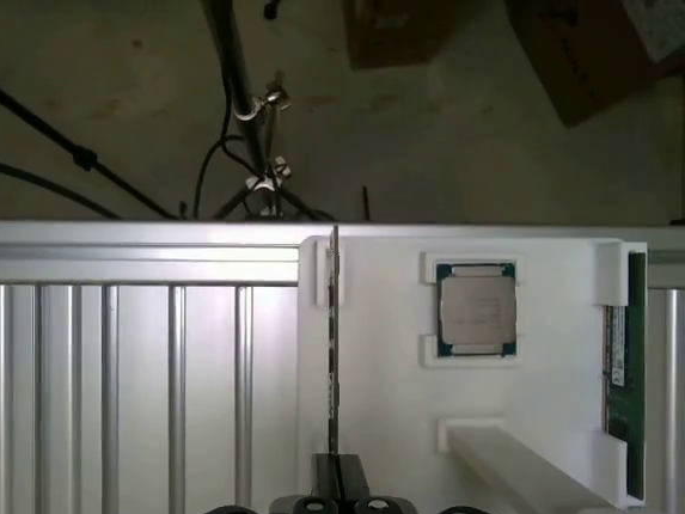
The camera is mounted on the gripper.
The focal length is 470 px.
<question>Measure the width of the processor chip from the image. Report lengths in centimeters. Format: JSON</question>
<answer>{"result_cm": 4.4}</answer>
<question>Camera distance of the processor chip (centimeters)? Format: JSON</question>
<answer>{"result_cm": 26.2}</answer>
